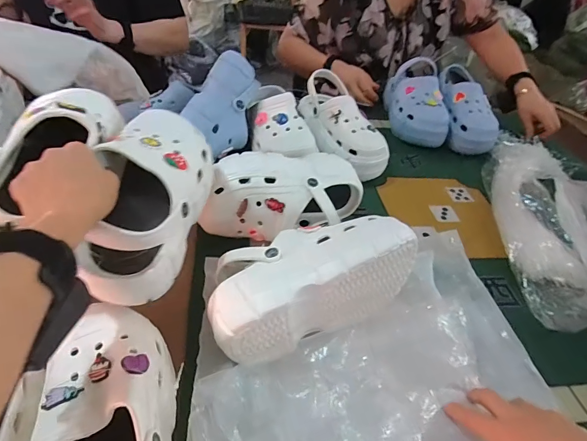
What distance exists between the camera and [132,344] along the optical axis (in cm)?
34.7

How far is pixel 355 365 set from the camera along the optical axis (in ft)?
1.328

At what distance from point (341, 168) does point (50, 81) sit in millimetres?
484

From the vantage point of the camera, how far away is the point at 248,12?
2.520 metres

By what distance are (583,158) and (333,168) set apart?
3.244ft

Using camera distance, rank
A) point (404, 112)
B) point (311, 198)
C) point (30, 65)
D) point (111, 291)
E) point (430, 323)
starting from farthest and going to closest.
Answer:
point (404, 112) > point (30, 65) > point (311, 198) > point (430, 323) > point (111, 291)

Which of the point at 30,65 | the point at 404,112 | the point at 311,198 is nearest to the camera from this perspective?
the point at 311,198

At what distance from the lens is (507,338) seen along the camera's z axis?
46.3 centimetres

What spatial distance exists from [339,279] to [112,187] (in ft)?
0.789

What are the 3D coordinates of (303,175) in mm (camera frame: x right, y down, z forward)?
(14, -65, 540)

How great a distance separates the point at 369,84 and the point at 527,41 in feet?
6.740

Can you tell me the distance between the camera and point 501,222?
654mm

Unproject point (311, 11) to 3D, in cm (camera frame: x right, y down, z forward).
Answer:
(5.0, -59.1, 105.4)

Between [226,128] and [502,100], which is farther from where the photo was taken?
[502,100]

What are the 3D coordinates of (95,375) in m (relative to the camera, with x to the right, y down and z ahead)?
(-0.171, 0.133, 0.320)

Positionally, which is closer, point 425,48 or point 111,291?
point 111,291

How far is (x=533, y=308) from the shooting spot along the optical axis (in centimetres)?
52.0

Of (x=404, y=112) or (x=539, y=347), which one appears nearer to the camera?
(x=539, y=347)

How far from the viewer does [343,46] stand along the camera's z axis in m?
1.106

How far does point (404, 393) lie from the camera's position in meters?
0.398

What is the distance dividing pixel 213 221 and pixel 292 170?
0.451 ft

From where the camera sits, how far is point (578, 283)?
0.553m

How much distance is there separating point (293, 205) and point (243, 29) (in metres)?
2.491
